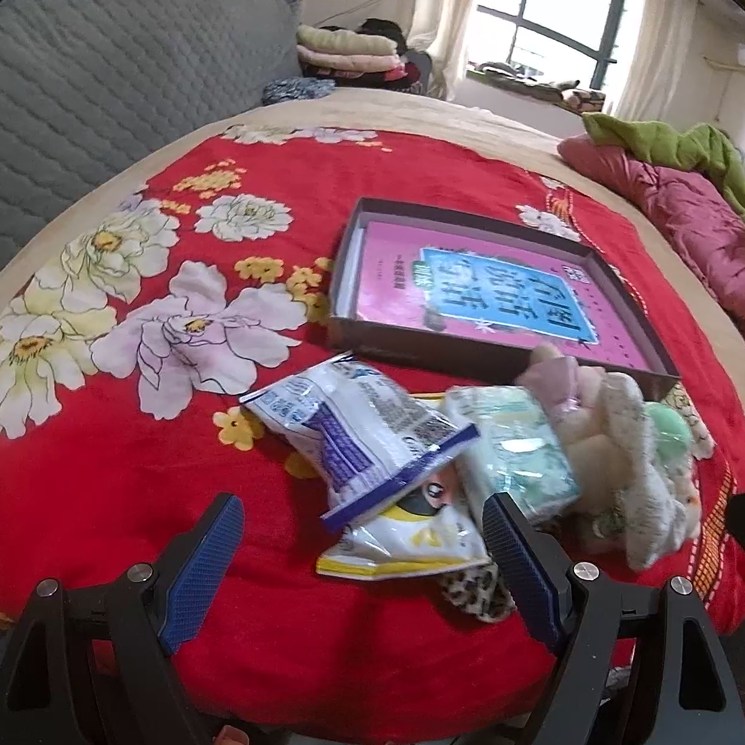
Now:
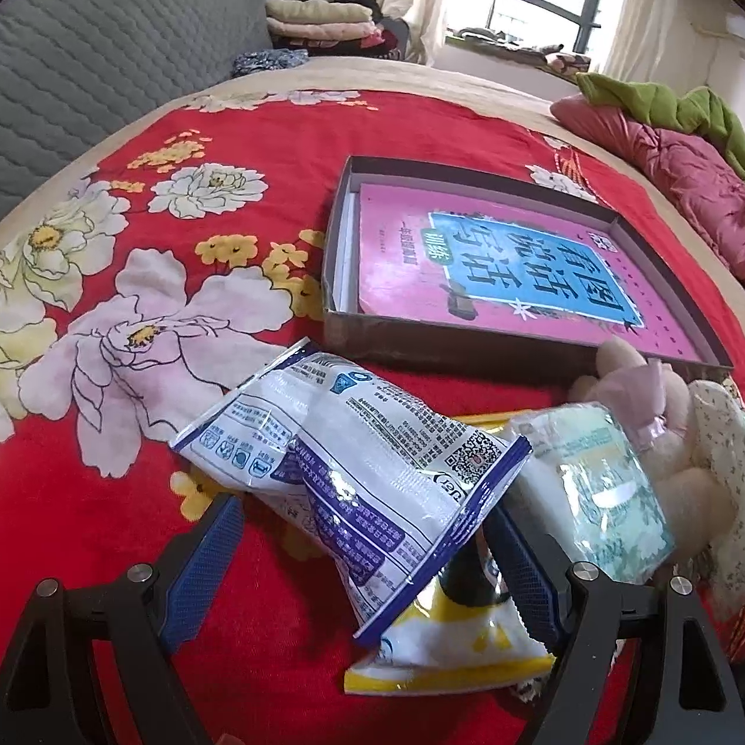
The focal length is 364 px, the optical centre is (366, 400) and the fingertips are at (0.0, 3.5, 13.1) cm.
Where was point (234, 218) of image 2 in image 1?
[265, 244]
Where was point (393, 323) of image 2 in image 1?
[375, 326]
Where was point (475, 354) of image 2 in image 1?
[438, 354]
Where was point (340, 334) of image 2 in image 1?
[338, 332]
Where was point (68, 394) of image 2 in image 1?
[133, 360]
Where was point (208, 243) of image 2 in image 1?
[245, 262]
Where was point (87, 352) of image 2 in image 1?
[150, 332]
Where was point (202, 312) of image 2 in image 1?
[239, 313]
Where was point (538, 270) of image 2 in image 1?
[505, 296]
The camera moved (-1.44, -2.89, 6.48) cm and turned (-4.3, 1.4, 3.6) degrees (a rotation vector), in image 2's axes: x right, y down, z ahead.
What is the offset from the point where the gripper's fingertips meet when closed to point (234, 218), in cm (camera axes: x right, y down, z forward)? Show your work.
Same point in image 1: (265, 244)
Lens distortion: too large to triangulate
Depth: about 22.6 cm
Right of the camera: about -9.5 cm
Down from the camera: about -13.1 cm
From the fingertips = (right, down, depth) - fingertips = (-9.5, -13.1, 22.6) - (0.0, 3.5, 13.1) = (-9.5, -16.6, 9.5) cm
Would closing now pinch that exact spot? no
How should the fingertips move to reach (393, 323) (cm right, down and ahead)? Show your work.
Same point in image 1: (375, 326)
Lens distortion: small
Corrected for the turn = (375, 326) rotated by (4.3, -1.4, -3.6) degrees = (361, 297)
Shift in x = 361 - 393 = -32 px
Pixels from centre = 361 - 366 = -5 px
Depth = (focal length * move right - pixels from centre * move ahead) / shift = (364 * (-1.44) - (-5) * 6.48) / (-32) = (-524.16 - (-32.4)) / (-32) = -491.76 / (-32) = 15.4 cm
Right of the camera = (x - centre x) * depth / focal length = (393 - 366) * 15.4 / 364 = 1.1 cm
Down from the camera = (y - centre y) * depth / focal length = (323 - 400) * 15.4 / 364 = -3.3 cm
From the fingertips = (right, down, depth) - fingertips = (1.1, -3.3, 15.4) - (0.0, 3.5, 13.1) = (1.1, -6.8, 2.3) cm
Would closing now pinch that exact spot? no
